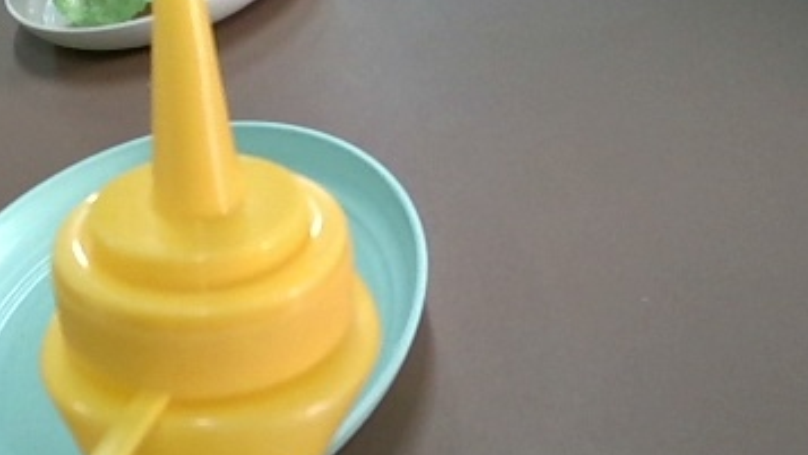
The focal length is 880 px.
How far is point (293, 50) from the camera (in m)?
0.459
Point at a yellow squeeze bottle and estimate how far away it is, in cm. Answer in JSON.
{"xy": [211, 288], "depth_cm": 10.5}
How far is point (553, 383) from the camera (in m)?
0.277
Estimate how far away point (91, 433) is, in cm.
10.9
